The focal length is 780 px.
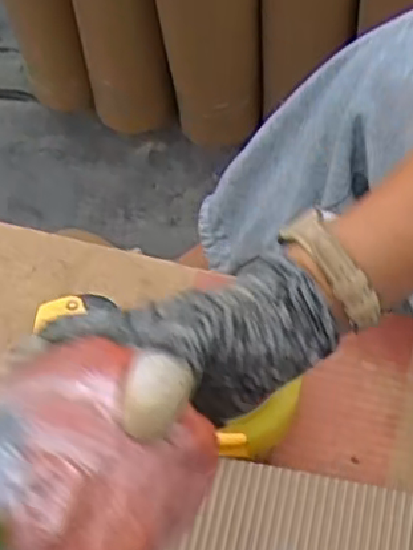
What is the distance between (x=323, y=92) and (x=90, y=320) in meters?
0.28

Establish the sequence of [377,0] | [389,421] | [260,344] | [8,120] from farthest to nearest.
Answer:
[8,120]
[377,0]
[389,421]
[260,344]

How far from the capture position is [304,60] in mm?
817

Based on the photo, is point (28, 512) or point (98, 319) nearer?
point (28, 512)

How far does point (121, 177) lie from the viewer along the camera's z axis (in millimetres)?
909

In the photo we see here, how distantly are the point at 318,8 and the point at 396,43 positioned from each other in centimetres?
29.6

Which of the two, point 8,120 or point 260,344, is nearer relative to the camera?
point 260,344

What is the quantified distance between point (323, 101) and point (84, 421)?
1.100ft

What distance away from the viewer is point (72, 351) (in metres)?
0.31

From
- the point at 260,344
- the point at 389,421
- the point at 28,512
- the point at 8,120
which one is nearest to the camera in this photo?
the point at 28,512

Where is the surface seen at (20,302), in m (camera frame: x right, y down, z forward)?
(-0.136, 0.021, 0.582)

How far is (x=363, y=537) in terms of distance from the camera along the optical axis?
45.4 cm

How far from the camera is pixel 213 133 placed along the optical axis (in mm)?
896

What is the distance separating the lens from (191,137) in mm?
913

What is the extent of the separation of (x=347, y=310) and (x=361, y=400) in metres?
0.23

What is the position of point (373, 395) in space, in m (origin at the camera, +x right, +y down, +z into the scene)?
(0.120, 0.086, 0.546)

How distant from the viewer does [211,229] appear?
64.3cm

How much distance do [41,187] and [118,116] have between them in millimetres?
122

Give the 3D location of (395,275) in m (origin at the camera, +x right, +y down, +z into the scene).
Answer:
(0.081, 0.000, 0.332)

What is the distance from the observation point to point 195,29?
2.576ft

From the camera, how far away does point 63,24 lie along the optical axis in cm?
84.3

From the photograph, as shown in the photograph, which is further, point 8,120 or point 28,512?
point 8,120

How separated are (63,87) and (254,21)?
24.9 cm
